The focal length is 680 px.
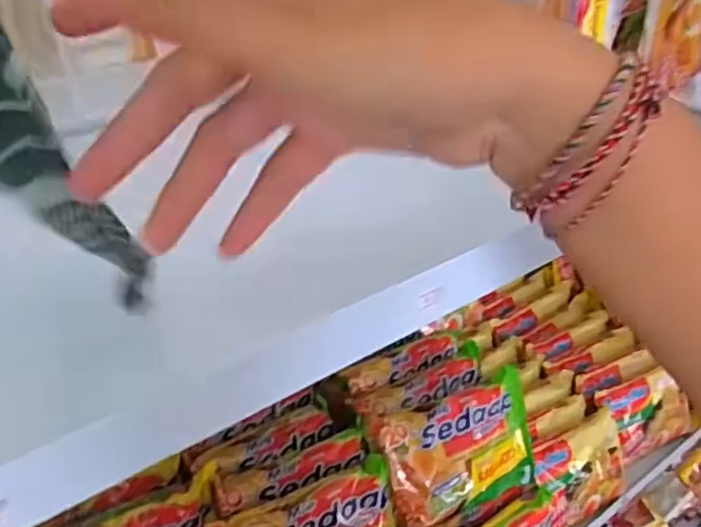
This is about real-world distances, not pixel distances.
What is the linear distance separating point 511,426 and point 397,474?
11.8 cm

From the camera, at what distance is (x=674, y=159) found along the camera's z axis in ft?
0.620

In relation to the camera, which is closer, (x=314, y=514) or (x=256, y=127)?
(x=256, y=127)

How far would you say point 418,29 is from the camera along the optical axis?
185 mm

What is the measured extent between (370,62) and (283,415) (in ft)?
1.393

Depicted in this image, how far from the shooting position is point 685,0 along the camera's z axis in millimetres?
484

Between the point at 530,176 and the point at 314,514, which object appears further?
the point at 314,514

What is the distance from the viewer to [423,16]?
0.183 m

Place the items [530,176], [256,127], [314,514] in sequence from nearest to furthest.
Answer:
[530,176] < [256,127] < [314,514]

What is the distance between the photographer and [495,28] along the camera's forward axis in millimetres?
184

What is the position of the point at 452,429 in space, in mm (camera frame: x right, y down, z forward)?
(86, 138, 544)

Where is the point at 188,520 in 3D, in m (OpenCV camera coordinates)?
(-0.117, 0.189, 0.490)

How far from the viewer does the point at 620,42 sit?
0.563m

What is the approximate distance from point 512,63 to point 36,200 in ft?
0.543

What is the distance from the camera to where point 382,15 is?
183 millimetres

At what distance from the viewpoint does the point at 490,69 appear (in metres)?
0.188

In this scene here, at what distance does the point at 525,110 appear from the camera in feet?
0.623

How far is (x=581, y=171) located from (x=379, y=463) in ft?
1.195

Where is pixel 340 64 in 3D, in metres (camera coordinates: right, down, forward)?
(-0.001, -0.051, 0.190)

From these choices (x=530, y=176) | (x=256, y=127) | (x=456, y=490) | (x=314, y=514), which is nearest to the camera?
(x=530, y=176)

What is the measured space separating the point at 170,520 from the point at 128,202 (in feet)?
1.051

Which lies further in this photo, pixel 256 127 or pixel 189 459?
pixel 189 459

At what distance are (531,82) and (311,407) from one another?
1.395 ft
